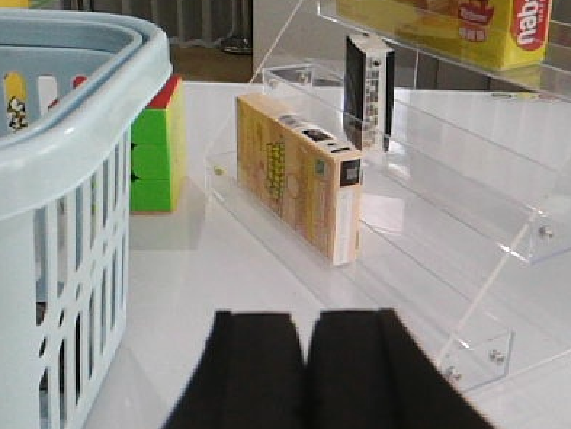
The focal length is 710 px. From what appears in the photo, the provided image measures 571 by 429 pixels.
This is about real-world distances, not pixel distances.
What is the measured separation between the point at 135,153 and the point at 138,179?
2.3 cm

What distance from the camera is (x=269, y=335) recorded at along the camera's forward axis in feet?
0.346

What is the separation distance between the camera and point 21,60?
39.0 cm

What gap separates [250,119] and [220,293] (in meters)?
0.154

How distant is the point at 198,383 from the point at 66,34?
332 millimetres

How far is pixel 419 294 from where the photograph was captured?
0.483 metres

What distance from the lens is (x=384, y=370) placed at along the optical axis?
9.8 cm

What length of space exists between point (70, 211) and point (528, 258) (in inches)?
9.08

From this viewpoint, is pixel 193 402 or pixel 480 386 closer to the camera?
pixel 193 402

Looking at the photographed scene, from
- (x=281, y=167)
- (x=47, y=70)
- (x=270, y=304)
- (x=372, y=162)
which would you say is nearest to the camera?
(x=47, y=70)

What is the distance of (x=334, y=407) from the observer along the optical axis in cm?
9.1

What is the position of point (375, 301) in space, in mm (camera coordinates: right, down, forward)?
(59, 57, 474)

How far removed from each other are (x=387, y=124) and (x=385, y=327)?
40.5 centimetres

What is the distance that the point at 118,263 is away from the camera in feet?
1.264

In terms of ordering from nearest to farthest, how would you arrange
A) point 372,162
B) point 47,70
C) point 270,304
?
point 47,70, point 270,304, point 372,162

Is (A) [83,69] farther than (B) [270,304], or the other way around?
(B) [270,304]

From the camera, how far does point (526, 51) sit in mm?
446

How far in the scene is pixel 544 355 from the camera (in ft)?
1.406

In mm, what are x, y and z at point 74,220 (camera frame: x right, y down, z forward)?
(-86, 2, 294)

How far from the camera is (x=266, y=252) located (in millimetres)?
530

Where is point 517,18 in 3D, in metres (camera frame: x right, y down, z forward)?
(0.142, -0.120, 0.432)

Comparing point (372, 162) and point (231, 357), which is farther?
point (372, 162)

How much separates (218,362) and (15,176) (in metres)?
0.136
